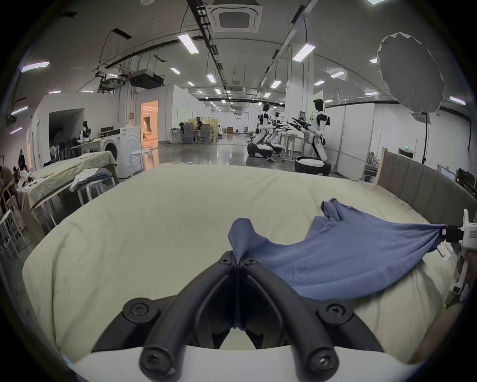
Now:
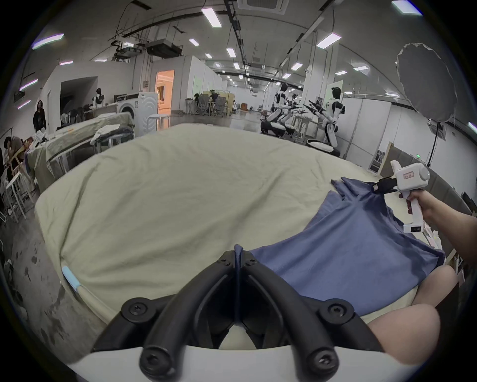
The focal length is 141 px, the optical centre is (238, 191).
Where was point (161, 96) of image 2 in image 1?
[148, 127]
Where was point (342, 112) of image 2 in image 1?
[327, 123]
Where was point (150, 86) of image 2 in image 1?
[136, 118]
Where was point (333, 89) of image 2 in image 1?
[315, 101]
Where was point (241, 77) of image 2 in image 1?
[223, 101]
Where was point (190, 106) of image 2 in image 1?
[176, 135]
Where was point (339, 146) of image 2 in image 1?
[329, 158]
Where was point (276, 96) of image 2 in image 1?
[259, 117]
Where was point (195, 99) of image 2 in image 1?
[180, 129]
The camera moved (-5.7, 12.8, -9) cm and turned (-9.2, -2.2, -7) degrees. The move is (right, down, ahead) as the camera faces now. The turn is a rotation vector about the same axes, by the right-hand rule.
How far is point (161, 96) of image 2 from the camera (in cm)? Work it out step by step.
In image 1: (148, 127)
Lens distortion: too large to triangulate
Depth ≈ 584.1 cm
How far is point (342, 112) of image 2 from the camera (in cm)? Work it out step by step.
In image 1: (327, 123)
Lens distortion: too large to triangulate
Depth ≈ 192.1 cm
